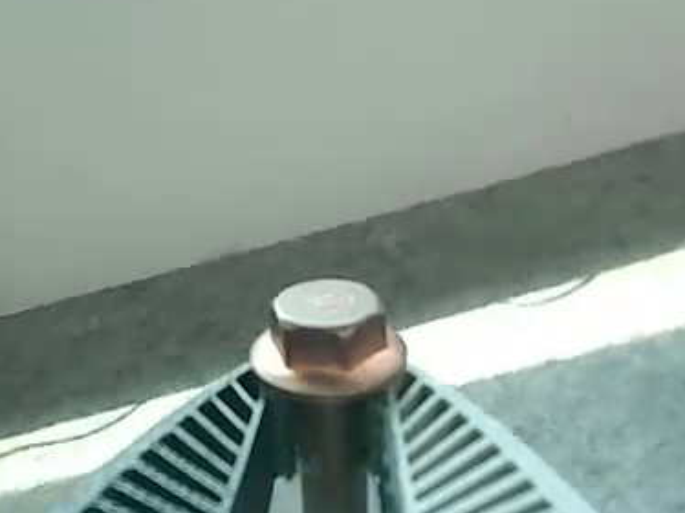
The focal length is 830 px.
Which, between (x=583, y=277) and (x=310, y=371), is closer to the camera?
(x=310, y=371)

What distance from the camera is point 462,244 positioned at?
483mm

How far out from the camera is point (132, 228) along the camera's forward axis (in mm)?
476

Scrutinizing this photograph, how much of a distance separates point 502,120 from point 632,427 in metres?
0.21

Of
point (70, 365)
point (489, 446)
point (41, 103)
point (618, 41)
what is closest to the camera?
point (489, 446)

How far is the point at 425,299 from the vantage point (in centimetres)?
45.1

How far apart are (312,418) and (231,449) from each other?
0.038ft

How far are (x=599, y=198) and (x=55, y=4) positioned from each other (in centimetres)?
32.1

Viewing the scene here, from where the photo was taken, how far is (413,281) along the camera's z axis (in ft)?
1.53

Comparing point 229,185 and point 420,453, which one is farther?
point 229,185

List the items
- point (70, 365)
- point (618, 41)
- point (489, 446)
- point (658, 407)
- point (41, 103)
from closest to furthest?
point (489, 446), point (658, 407), point (41, 103), point (70, 365), point (618, 41)

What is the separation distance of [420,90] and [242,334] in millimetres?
174

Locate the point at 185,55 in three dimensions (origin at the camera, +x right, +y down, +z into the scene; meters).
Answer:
(-0.082, -0.106, 0.432)

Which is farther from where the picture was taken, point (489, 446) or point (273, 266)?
point (273, 266)

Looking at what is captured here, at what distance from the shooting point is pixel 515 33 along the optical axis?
1.561 feet

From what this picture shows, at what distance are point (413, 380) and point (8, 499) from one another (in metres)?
0.34

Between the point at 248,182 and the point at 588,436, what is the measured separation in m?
0.24

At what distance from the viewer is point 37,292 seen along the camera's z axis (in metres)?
0.48

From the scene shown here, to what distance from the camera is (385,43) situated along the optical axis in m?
0.46

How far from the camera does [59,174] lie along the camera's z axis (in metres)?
0.45

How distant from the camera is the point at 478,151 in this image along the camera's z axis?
1.678ft

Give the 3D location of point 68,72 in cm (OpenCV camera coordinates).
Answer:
(-14.0, -9.4, 42.0)

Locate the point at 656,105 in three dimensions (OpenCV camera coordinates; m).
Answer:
(0.201, -0.097, 0.528)
